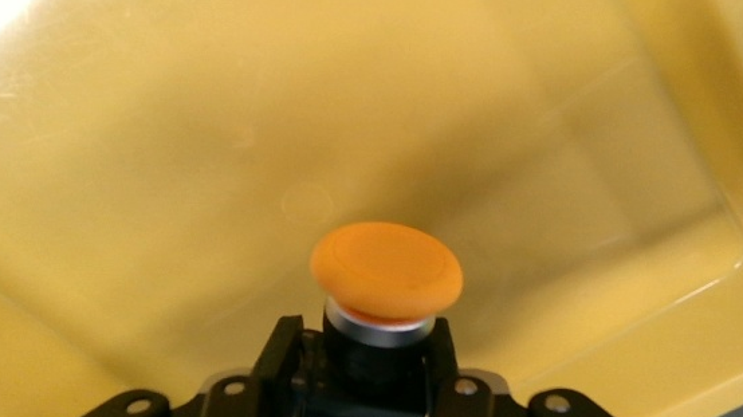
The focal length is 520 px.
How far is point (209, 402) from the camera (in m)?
0.11
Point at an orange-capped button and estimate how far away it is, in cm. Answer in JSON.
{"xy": [385, 270], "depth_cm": 12.4}
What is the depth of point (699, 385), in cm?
17.1
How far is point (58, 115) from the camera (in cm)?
15.0
